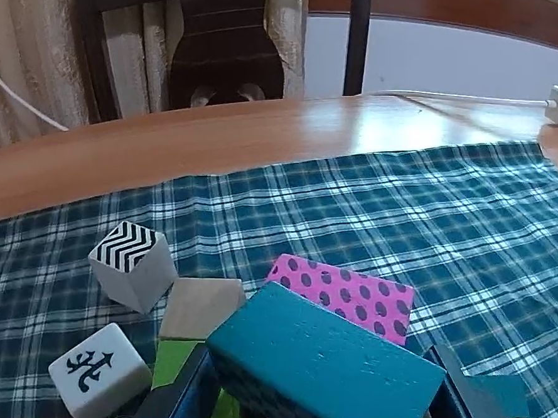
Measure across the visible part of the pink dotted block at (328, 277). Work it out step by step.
Real size ≈ 6.0 cm
Edges: (282, 255), (409, 318)
Apparent size = √((409 - 282)² + (318 - 255)²) = 142 px
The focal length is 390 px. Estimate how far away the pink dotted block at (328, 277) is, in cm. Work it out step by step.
Depth = focal length × real size / apparent size = 390 × 6.0 / 142 = 16.5 cm
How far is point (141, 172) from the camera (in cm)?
27.1
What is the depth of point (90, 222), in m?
0.22
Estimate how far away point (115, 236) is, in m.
0.17
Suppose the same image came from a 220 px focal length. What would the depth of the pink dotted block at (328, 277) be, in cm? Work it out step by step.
Depth = focal length × real size / apparent size = 220 × 6.0 / 142 = 9.3 cm
